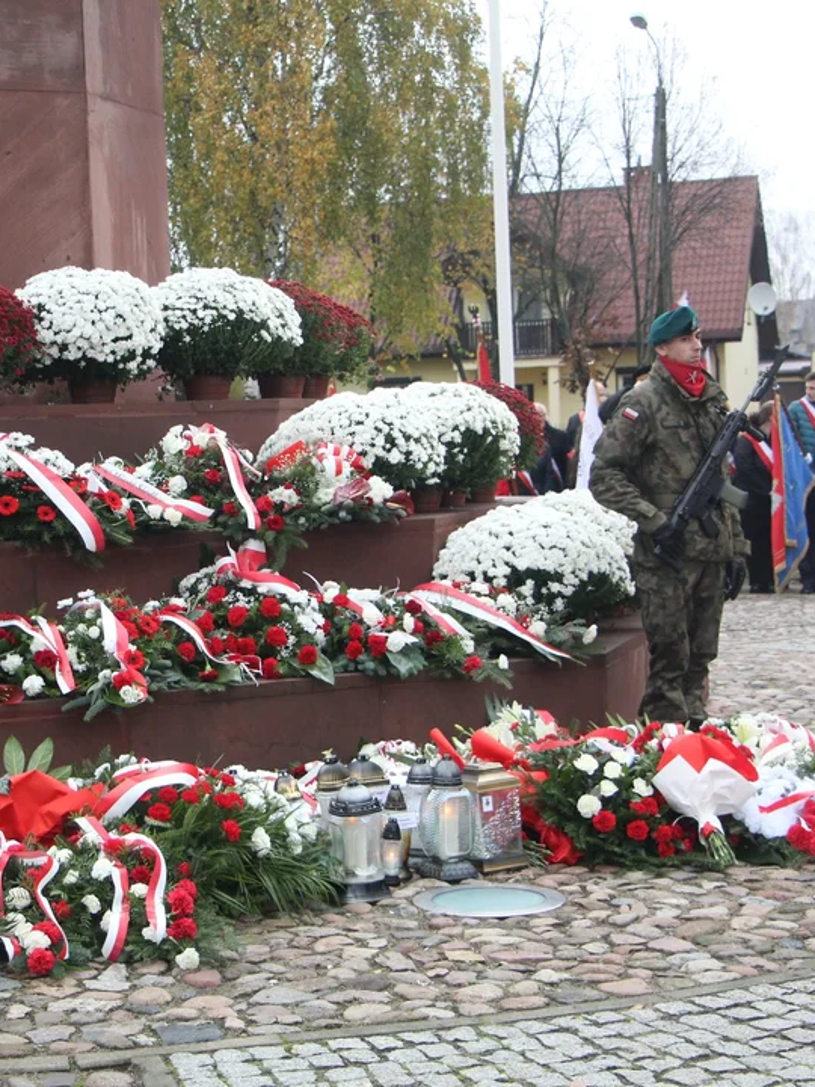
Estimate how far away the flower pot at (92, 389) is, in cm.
937.5
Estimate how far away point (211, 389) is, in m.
9.906
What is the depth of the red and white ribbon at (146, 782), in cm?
624.2
